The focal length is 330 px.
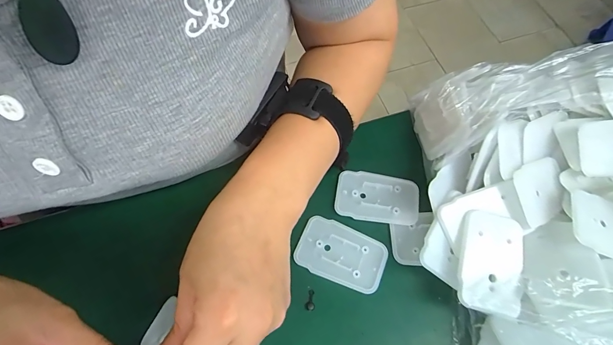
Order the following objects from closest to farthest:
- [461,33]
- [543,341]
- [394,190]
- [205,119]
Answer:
[205,119], [543,341], [394,190], [461,33]

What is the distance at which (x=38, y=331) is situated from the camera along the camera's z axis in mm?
157

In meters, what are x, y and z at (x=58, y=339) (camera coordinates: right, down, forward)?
(-0.124, 0.083, 0.163)

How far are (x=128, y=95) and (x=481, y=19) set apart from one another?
5.062ft

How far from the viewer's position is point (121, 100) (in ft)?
0.516

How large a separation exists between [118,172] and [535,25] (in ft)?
5.123

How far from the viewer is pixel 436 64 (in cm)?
124.0

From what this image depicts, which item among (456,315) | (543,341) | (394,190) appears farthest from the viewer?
(394,190)

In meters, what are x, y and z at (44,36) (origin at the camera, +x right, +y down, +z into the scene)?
(-0.104, -0.054, 0.130)

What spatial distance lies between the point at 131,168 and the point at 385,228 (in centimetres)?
19.3

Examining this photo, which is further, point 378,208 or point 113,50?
point 378,208

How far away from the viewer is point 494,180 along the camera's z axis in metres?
0.244

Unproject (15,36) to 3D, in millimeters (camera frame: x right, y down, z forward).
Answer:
(-118, -55, 132)

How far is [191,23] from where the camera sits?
0.502 feet

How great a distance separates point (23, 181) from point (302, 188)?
0.150 meters

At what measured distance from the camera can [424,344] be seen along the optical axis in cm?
23.6

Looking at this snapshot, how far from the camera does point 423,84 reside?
1231 millimetres

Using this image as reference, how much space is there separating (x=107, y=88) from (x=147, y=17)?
0.128ft

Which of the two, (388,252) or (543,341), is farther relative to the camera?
(388,252)

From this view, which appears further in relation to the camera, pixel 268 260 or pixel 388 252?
pixel 388 252

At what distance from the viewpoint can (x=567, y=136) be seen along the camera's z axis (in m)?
0.262

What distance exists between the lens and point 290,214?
0.690 ft

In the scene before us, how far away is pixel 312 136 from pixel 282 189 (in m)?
0.045
